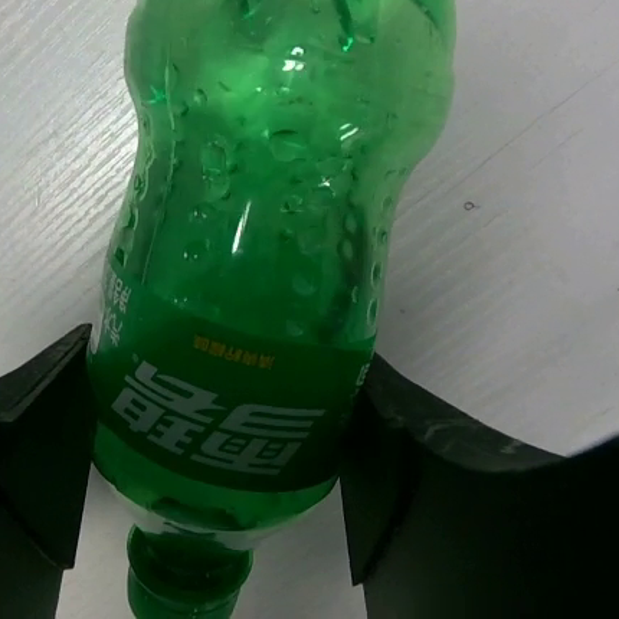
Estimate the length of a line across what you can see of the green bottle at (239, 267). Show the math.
True size ≈ 5.2 cm
Edges: (108, 252), (381, 284)
Size in pixels = √((381 - 108)² + (284 - 252)²) = 275 px
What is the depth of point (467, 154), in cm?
14.4
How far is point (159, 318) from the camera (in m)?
0.097
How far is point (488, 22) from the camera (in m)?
0.138
